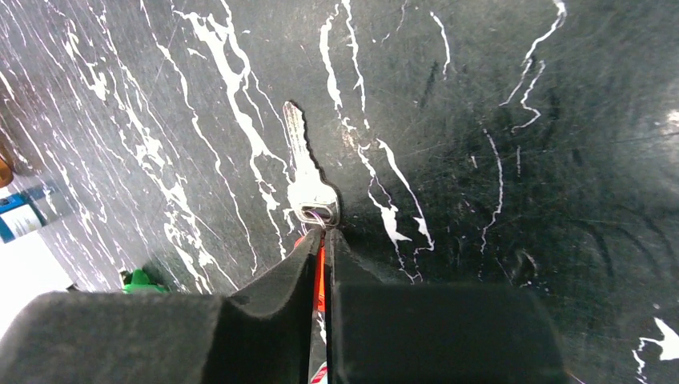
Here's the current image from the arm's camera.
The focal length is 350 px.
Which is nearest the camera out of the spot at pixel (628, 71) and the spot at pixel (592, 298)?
spot at pixel (628, 71)

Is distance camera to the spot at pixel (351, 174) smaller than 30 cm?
Yep.

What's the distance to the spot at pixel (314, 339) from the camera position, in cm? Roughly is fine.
21

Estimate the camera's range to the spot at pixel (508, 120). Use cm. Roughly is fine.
9

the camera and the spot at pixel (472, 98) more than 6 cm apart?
Yep.

